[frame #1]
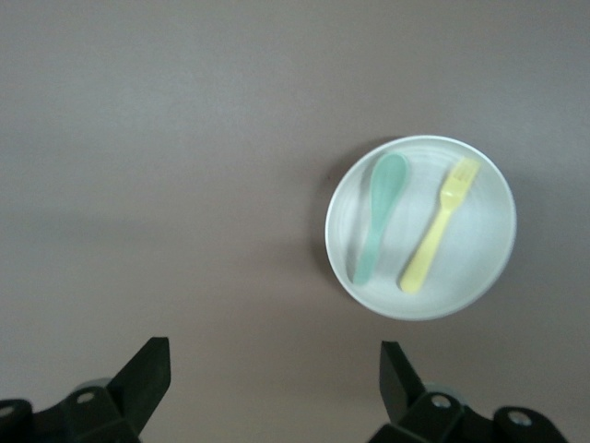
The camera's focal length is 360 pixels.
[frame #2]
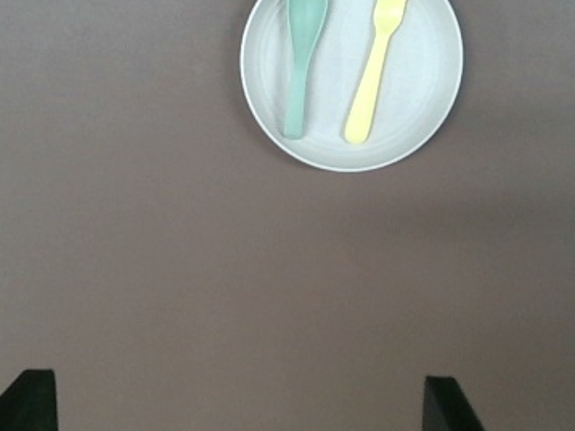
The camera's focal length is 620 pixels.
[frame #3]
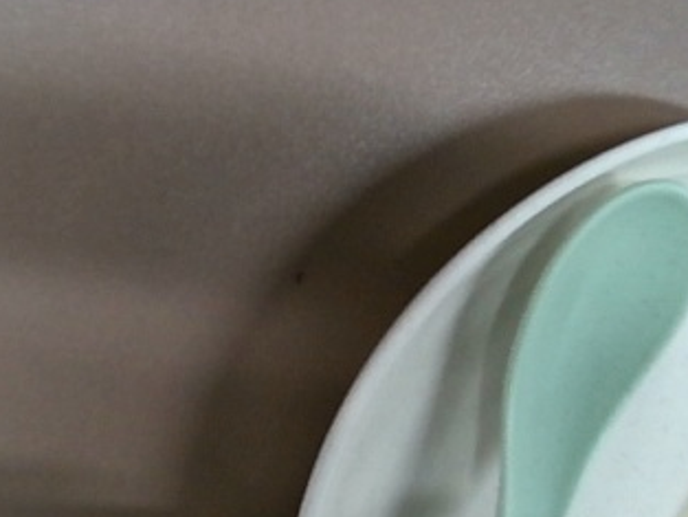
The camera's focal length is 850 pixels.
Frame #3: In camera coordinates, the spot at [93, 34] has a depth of 152 millimetres.
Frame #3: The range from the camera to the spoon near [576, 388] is 184 millimetres.
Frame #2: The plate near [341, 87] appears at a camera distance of 579 millimetres.
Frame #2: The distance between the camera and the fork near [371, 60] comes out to 567 millimetres.
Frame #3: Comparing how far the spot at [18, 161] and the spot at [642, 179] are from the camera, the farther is the spot at [642, 179].
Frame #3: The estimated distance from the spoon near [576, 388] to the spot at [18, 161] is 121 millimetres.
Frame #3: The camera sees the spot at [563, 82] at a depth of 186 millimetres.
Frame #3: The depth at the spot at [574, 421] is 186 millimetres.
